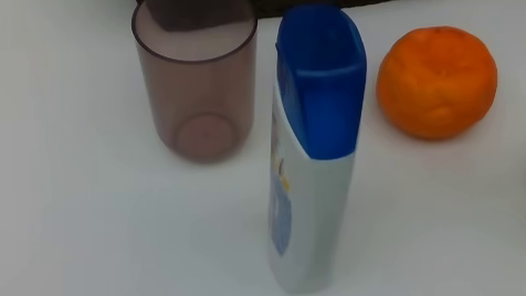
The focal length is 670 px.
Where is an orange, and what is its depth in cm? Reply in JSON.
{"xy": [437, 80], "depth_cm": 41.0}
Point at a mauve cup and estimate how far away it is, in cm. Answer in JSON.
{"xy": [193, 30], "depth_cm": 41.0}
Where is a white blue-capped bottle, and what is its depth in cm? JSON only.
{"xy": [322, 66], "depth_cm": 25.6}
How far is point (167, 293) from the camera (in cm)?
38.4
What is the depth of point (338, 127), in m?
0.264
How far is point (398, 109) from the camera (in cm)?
42.7
